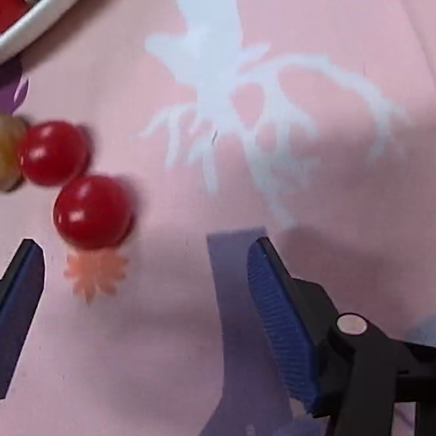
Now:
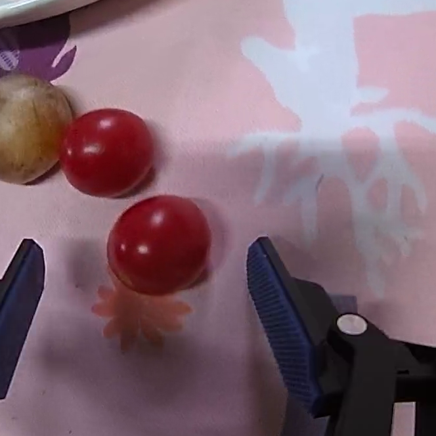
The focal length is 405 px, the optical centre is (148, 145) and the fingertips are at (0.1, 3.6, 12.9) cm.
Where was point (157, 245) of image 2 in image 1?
[87, 211]
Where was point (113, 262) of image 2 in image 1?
[58, 230]
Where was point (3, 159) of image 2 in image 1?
out of view
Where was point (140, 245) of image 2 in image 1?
[73, 213]
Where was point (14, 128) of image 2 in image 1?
out of view
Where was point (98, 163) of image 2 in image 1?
[45, 163]
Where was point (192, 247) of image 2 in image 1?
[115, 208]
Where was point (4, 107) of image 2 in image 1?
out of view
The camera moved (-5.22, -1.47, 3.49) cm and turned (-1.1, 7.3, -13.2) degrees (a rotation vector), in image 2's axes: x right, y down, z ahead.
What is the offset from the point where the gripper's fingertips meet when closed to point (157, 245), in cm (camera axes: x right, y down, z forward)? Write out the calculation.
Same point in image 1: (87, 211)
Lens distortion: small
Corrected for the turn = (87, 211) rotated by (1.1, -7.3, 13.2) degrees = (20, 183)
Parallax in x = 20 - 157 = -137 px
Pixels from centre = 20 - 148 = -128 px
Depth = (focal length * move right - pixels from centre * move ahead) / parallax = (405 * (-5.22) - (-128) * 3.49) / (-137) = (-2114.1 - (-446.72)) / (-137) = -1667.38 / (-137) = 12.2 cm
Right of the camera = (x - centre x) * depth / focal length = (157 - 148) * 12.2 / 405 = 0.3 cm
Down from the camera = (y - centre y) * depth / focal length = (245 - 145) * 12.2 / 405 = 3.0 cm
From the fingertips = (right, down, depth) - fingertips = (0.3, 3.0, 12.2) - (0.1, 3.6, 12.9) = (0.2, -0.6, -0.7) cm
Between the fingers? yes
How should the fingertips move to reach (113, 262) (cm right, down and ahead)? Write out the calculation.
Same point in image 1: (58, 230)
Lens distortion: small
Corrected for the turn = (58, 230) rotated by (1.1, -7.3, 13.2) degrees = (-14, 196)
Parallax in x = -14 - 113 = -127 px
Pixels from centre = -14 - 148 = -162 px
Depth = (focal length * move right - pixels from centre * move ahead) / parallax = (405 * (-5.22) - (-162) * 3.49) / (-127) = (-2114.1 - (-565.38)) / (-127) = -1548.72 / (-127) = 12.2 cm
Right of the camera = (x - centre x) * depth / focal length = (113 - 148) * 12.2 / 405 = -1.1 cm
Down from the camera = (y - centre y) * depth / focal length = (262 - 145) * 12.2 / 405 = 3.5 cm
From the fingertips = (right, down, depth) - fingertips = (-1.1, 3.5, 12.2) - (0.1, 3.6, 12.9) = (-1.2, -0.1, -0.7) cm
Between the fingers? yes
